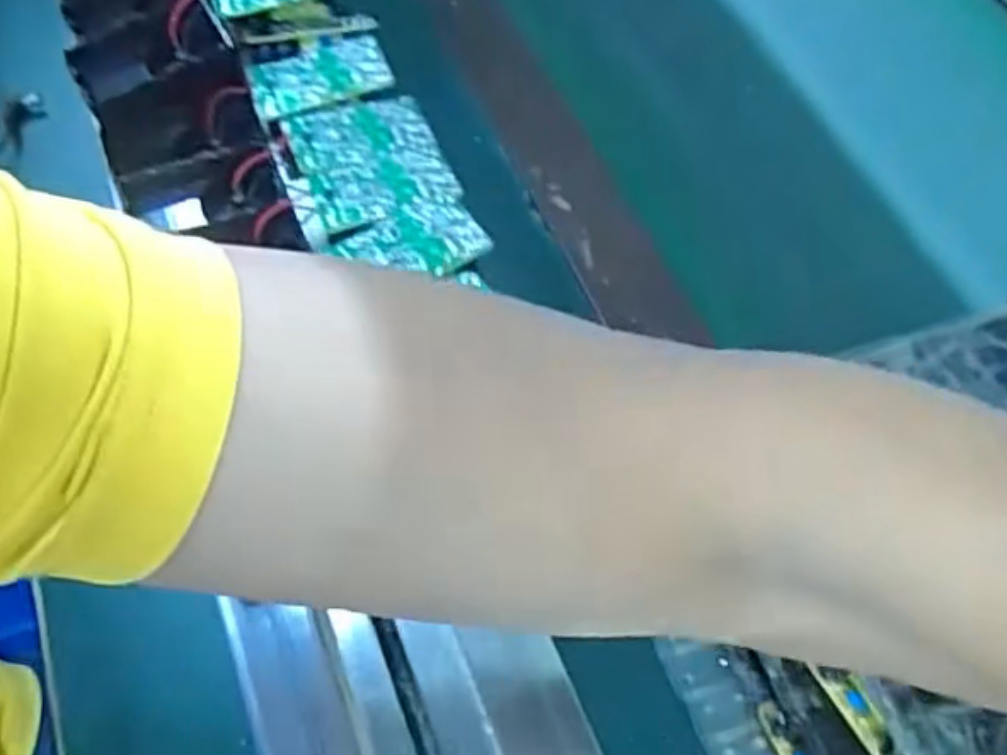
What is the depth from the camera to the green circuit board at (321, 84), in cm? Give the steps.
Edges: (251, 96), (386, 57)
True size across the view ≈ 6.7 cm
Size in pixels = √((386 - 251)² + (96 - 57)²) = 141 px
Focal length ≈ 950 px
Depth = focal length × true size / size in pixels = 950 × 6.7 / 141 = 45.1 cm
